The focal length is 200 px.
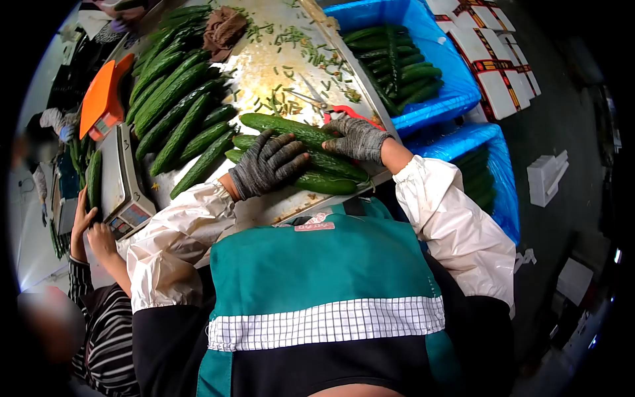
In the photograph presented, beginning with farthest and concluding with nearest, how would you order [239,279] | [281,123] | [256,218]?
[256,218], [281,123], [239,279]

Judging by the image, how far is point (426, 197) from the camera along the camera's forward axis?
0.243m

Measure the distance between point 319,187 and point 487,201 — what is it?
624 millimetres

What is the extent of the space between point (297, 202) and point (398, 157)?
23.8cm

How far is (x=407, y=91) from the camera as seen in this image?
540 millimetres

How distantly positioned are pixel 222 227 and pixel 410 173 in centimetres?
29.5

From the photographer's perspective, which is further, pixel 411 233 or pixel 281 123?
pixel 281 123

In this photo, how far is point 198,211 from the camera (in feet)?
0.938

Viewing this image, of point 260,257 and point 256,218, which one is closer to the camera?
point 260,257

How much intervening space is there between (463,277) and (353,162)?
0.290m

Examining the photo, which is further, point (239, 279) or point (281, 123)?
point (281, 123)

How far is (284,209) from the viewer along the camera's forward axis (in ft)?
1.430

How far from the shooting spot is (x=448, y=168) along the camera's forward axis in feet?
0.776

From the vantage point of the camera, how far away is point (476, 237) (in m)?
0.216

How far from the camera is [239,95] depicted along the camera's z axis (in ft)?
1.309

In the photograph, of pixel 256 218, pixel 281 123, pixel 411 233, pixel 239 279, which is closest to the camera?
pixel 239 279

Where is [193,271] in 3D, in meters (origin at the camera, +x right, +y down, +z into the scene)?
(-0.196, 0.114, 0.264)

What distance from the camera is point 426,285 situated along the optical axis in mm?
169

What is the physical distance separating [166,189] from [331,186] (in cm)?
45.3

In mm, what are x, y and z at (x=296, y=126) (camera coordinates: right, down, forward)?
(-38, -132, 348)

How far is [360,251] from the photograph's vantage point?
187 millimetres

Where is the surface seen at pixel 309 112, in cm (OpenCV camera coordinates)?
(-1.7, -18.2, 39.7)

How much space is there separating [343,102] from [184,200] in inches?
13.92
